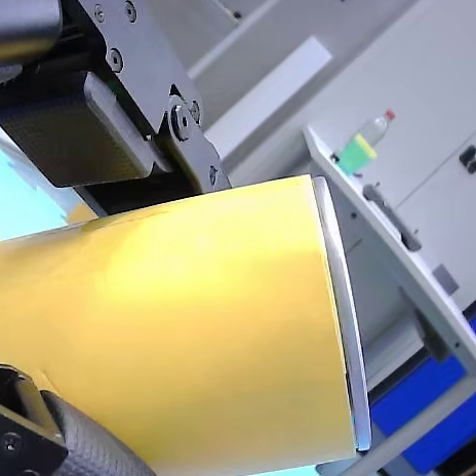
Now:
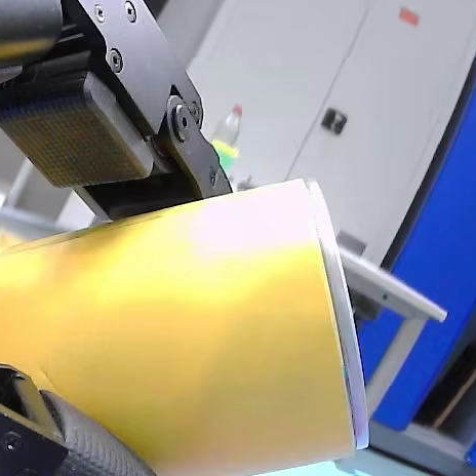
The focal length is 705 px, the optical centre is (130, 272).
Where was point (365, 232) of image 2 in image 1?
[462, 274]
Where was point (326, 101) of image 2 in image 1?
[472, 137]
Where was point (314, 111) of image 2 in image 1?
[456, 143]
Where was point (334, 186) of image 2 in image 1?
[450, 221]
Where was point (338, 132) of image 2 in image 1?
[471, 172]
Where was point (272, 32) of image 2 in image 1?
[442, 56]
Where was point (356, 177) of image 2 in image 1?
[471, 221]
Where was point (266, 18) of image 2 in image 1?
[441, 41]
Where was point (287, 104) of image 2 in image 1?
[434, 127]
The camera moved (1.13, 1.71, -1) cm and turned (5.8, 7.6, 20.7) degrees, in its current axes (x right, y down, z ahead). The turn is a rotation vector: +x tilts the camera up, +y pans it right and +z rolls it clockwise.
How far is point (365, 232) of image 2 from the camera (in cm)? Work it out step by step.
In image 1: (462, 274)
Lens distortion: too large to triangulate
Depth ≈ 228.1 cm
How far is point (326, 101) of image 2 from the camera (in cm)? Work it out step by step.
In image 1: (472, 137)
Lens distortion: too large to triangulate
Depth ≈ 218.5 cm
